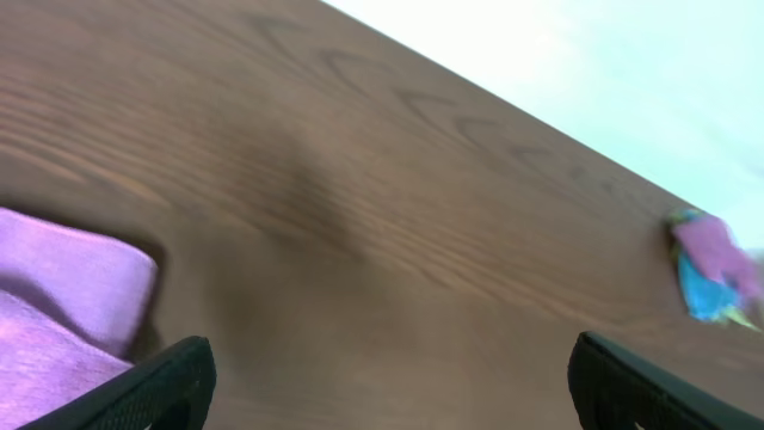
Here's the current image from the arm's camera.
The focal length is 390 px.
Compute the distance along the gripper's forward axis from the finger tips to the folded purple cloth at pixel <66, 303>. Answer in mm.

99

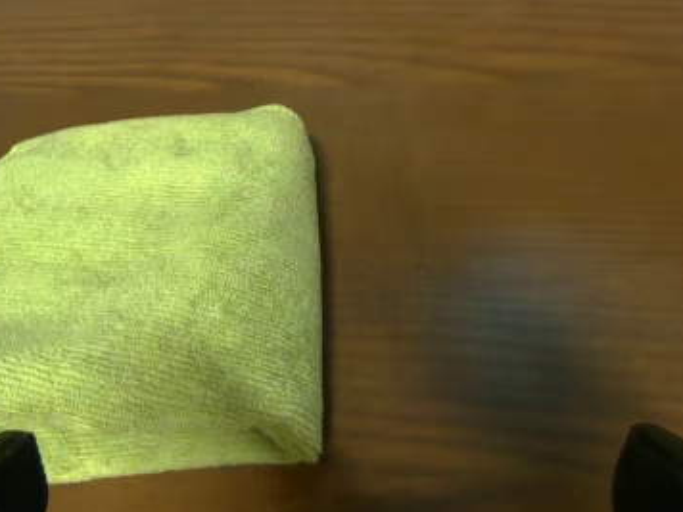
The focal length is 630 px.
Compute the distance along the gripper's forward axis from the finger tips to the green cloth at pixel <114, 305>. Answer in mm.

89

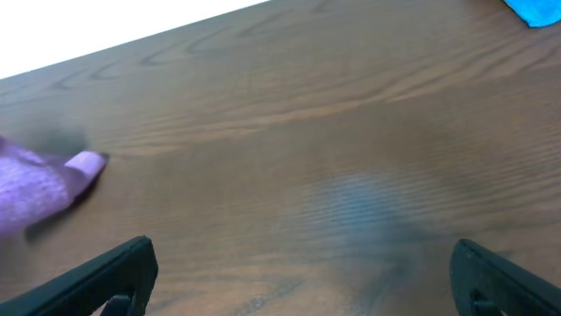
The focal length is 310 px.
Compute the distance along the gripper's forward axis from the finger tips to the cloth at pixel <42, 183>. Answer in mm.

201

